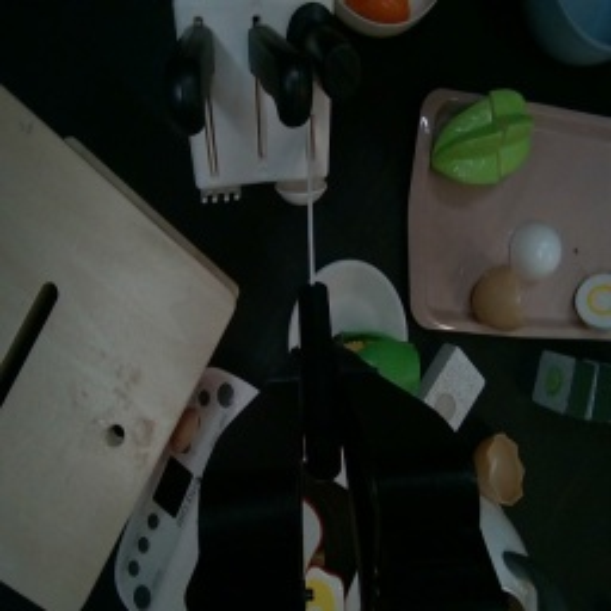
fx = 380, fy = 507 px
Input: Say whether the tan wooden board located at (99, 313) is located less than 10 cm from the camera that shot this.
Output: No
Input: Say which is more distant from the camera: the point at (163, 395) or the pink tray located at (511, 218). Answer in a sentence.
Output: Measured from the camera, the farther of the point at (163, 395) and the pink tray located at (511, 218) is the pink tray located at (511, 218).
Input: quick q: the point at (402, 478) farther from cam than the point at (576, 118)?
Output: No
Input: Distance of the pink tray located at (511, 218) relative to the point at (490, 196)? Measure in cm. Answer in a sentence.
Output: The vector from the point at (490, 196) to the pink tray located at (511, 218) has a length of 2.6 cm.
Input: camera to the point at (466, 392) distance pls
Measure in cm. Answer in a sentence.
Output: From the lens, the point at (466, 392) is about 31.6 cm away.
Input: Depth reading at the point at (576, 292)? Measure in cm. Answer in a sentence.
Output: Along the camera's viewing axis, the point at (576, 292) is 34.9 cm out.
Input: Let me know the depth of the point at (490, 196). Measure in cm. Answer in a sentence.
Output: In this image, the depth of the point at (490, 196) is roughly 33.2 cm.
Input: Is the point at (328, 278) less than 10 cm away from where the picture was taken?
Output: No
